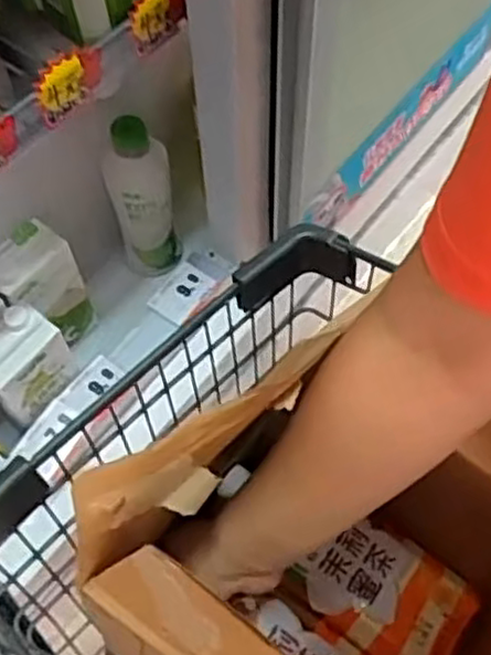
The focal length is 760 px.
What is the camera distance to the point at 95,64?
2.107 feet

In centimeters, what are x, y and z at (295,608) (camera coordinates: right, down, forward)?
(3.6, 19.6, 53.8)

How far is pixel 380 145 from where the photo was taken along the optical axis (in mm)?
955

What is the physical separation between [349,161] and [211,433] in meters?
0.620

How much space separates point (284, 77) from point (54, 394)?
428 mm

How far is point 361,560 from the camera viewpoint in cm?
55.2

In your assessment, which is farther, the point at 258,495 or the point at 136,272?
the point at 136,272

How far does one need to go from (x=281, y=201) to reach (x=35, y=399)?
0.347 m

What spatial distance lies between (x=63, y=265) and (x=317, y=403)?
0.555 metres

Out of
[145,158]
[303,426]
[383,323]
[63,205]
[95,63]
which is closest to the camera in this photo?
[383,323]

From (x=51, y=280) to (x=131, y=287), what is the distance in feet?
0.615

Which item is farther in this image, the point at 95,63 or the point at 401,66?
the point at 401,66

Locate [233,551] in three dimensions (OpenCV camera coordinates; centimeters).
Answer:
(-0.6, 13.2, 45.5)

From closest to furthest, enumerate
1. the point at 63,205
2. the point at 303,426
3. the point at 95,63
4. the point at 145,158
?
the point at 303,426 → the point at 95,63 → the point at 145,158 → the point at 63,205

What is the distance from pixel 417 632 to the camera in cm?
53.8

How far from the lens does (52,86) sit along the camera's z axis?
0.615 meters

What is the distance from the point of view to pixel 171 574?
0.322 m

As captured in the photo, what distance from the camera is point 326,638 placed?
0.531 metres

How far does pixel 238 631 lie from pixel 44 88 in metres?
0.457

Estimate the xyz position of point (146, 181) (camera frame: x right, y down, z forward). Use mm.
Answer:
(-111, -166, 870)

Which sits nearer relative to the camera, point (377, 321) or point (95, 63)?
point (377, 321)

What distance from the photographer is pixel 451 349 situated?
1.107 feet

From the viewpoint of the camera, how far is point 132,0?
626 mm
